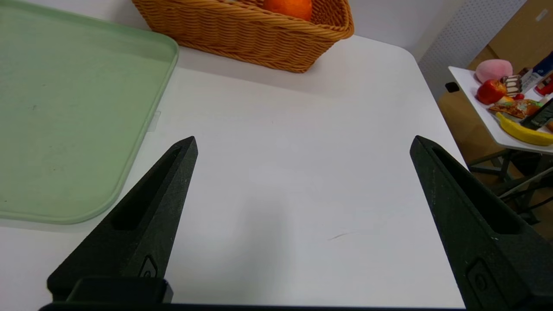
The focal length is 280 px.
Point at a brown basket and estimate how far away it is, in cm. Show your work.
Location: (223, 27)
Opposite edges: (170, 36), (349, 36)
Size in pixels = 349 - 170 = 179 px
Actual size ≈ 23.8 cm
Distance = focal length · actual size / size in pixels = 280 · 23.8 / 179 = 37.2 cm
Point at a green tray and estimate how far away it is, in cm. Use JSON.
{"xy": [87, 67], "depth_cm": 32.0}
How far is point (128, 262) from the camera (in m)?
0.07
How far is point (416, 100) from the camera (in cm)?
45.3
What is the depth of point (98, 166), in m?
0.25
